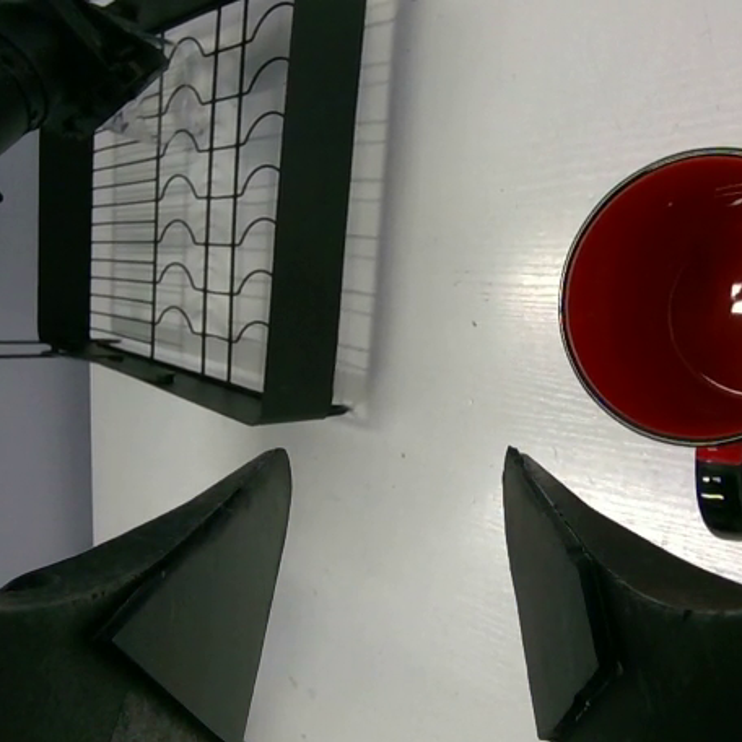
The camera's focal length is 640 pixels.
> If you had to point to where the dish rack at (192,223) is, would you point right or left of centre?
left
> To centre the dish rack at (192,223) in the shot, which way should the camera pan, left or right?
left
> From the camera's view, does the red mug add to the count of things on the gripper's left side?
no
